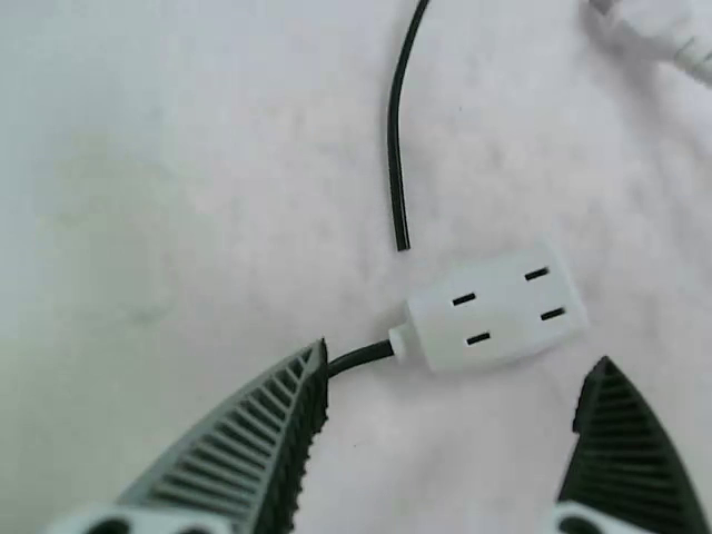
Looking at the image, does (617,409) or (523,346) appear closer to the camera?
(617,409)

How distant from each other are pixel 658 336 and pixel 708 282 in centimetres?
2.2

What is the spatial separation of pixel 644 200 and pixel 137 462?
0.18 metres

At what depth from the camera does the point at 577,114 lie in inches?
6.34

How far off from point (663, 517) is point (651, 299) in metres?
0.09

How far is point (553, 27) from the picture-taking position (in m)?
0.17

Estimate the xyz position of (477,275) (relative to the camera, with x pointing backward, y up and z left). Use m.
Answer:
(-0.144, -0.002, -0.035)

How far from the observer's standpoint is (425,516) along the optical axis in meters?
0.15

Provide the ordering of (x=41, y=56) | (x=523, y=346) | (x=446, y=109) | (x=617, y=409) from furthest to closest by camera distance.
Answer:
(x=41, y=56) → (x=446, y=109) → (x=523, y=346) → (x=617, y=409)

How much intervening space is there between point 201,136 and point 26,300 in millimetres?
89

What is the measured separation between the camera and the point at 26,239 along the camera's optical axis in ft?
0.62

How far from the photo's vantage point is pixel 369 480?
0.521ft

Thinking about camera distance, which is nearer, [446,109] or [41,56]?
[446,109]

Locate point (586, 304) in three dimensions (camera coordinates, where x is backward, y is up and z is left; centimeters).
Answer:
(-15.5, -1.1, -7.1)

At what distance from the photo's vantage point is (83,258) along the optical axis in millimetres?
183

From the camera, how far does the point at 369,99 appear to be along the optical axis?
6.80 inches

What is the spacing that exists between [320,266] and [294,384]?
0.07 m

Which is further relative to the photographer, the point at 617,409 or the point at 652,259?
the point at 652,259

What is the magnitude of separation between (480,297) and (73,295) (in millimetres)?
142

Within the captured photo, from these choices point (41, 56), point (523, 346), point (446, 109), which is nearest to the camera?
point (523, 346)

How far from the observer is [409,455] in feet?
0.52

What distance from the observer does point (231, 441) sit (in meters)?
0.09

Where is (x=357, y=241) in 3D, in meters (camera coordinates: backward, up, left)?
(-0.168, 0.009, -0.001)
